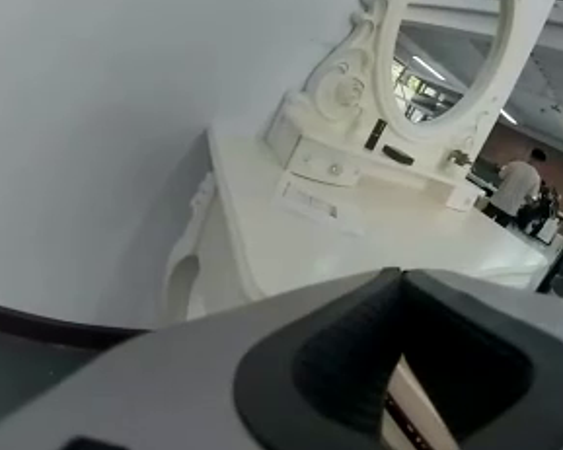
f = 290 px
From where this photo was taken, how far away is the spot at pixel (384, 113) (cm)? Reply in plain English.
The range from the camera to the spot at pixel (384, 113) is 66.1 centimetres.
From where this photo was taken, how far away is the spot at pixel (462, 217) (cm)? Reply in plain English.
The range from the camera to the spot at pixel (462, 217) is 81.4 centimetres.
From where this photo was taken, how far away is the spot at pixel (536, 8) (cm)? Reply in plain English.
The range from the camera to the spot at pixel (536, 8) is 58.3 centimetres.
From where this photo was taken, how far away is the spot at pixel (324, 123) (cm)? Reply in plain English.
The range from the camera to the spot at pixel (324, 123) is 63.4 centimetres.
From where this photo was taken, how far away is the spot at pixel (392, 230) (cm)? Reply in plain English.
The range from the camera to the spot at pixel (392, 230) is 54.1 centimetres.
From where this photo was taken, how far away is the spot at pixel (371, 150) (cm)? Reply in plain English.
The range from the camera to the spot at pixel (371, 150) is 61.9 centimetres.
